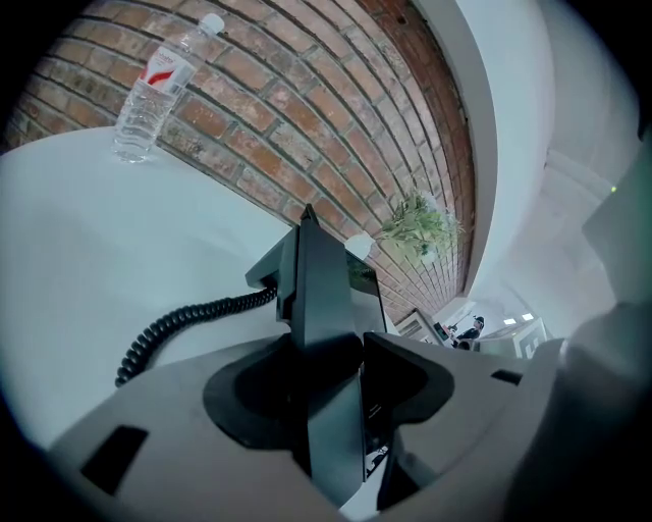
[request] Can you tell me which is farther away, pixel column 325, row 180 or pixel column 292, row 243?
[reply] Pixel column 325, row 180
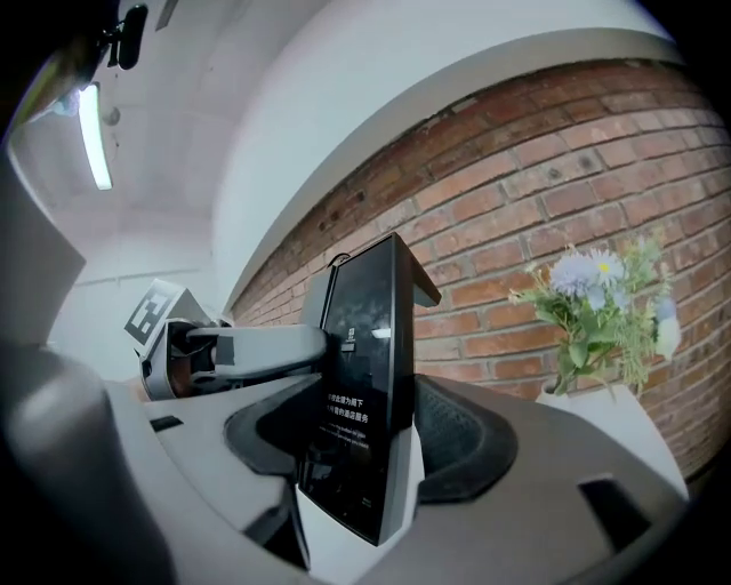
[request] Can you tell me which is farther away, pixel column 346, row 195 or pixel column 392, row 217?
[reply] Pixel column 346, row 195
